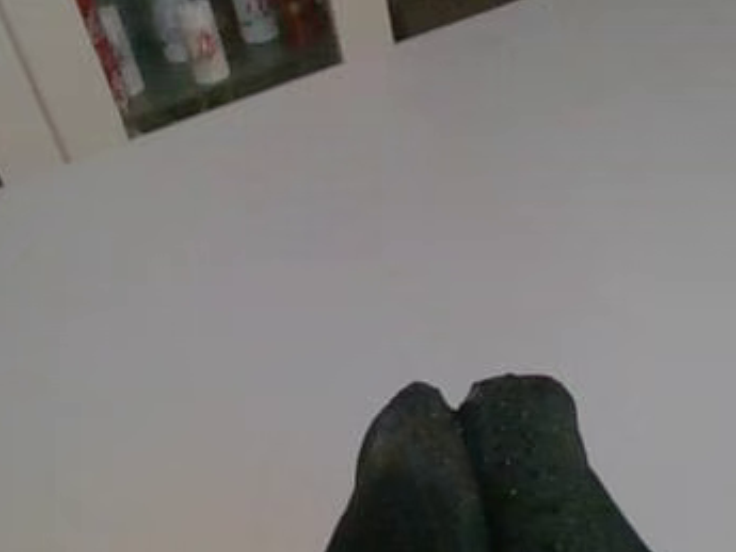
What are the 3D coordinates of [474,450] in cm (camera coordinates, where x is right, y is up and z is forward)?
(1.0, -1.6, 7.9)

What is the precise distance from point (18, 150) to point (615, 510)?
84.3 cm

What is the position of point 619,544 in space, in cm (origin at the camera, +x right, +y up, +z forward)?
(2.0, -2.1, 6.6)

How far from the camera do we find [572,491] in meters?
0.071

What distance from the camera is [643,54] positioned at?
42.1 centimetres

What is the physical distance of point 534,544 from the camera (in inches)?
2.59

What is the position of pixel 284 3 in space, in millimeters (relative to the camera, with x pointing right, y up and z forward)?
(-84, 280, 939)

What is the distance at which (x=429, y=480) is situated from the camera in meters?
0.071

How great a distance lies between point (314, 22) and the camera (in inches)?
36.63

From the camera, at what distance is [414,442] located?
0.077 metres

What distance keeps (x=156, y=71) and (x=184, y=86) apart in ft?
0.100

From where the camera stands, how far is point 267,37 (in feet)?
3.131

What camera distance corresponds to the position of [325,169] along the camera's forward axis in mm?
381

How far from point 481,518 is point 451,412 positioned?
18 millimetres

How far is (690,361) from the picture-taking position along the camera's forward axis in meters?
0.230

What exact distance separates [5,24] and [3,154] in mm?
117
